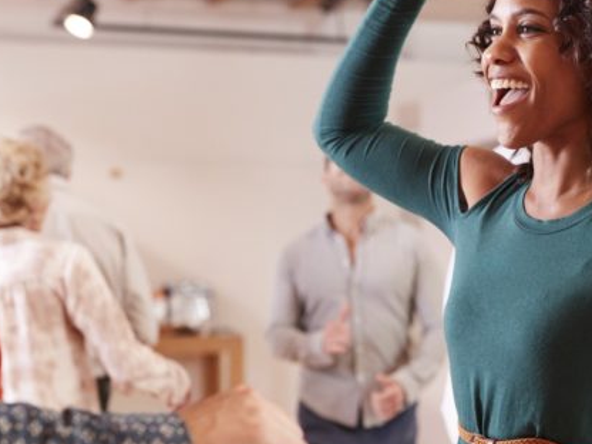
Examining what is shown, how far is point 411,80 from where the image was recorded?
40.7ft

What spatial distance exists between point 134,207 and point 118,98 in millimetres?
895

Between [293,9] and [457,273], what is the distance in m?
11.2

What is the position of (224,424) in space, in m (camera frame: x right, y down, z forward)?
(-0.06, 0.18, 1.25)

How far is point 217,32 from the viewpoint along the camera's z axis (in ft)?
41.2

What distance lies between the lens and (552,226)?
169 centimetres

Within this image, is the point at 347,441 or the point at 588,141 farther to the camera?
the point at 347,441

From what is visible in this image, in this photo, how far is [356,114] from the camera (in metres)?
2.15

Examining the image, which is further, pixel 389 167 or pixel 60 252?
pixel 60 252

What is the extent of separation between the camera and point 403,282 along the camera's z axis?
5.19 metres

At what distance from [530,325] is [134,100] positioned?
10655 mm

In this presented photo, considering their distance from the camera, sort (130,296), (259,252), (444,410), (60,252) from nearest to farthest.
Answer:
1. (444,410)
2. (60,252)
3. (130,296)
4. (259,252)

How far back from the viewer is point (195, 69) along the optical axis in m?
12.3

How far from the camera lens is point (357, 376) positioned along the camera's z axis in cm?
498

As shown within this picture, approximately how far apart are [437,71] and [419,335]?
23.8ft

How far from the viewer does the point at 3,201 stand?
3858 millimetres

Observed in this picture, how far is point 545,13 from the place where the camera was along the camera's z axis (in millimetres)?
1788

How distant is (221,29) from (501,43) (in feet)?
36.1

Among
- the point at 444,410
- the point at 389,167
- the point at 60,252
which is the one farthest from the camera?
the point at 60,252

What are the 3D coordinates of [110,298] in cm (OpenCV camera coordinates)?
(-47, 20, 373)

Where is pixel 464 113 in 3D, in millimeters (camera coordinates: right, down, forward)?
(1242, -803, 10553)

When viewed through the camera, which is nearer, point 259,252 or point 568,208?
point 568,208

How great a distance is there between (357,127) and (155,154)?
10.1 m
